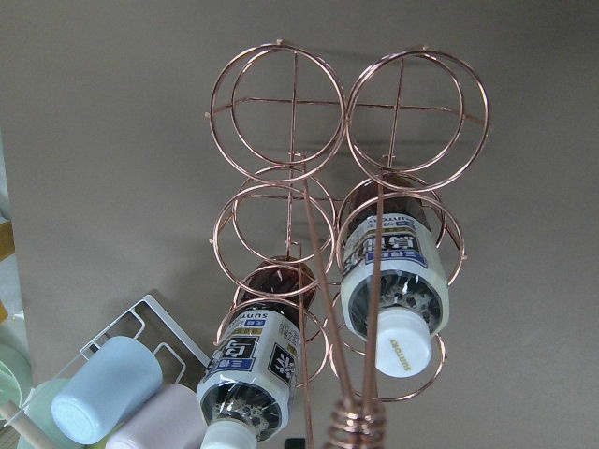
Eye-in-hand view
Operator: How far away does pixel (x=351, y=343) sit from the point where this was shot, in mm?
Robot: 504 millimetres
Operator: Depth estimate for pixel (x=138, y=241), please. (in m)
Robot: 0.514 metres
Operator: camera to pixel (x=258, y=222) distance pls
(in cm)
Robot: 48.1 centimetres
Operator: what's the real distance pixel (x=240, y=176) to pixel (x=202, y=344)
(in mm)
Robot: 220 millimetres
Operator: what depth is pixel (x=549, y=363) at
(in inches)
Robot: 18.5 inches
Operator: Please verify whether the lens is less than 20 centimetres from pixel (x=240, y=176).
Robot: nope
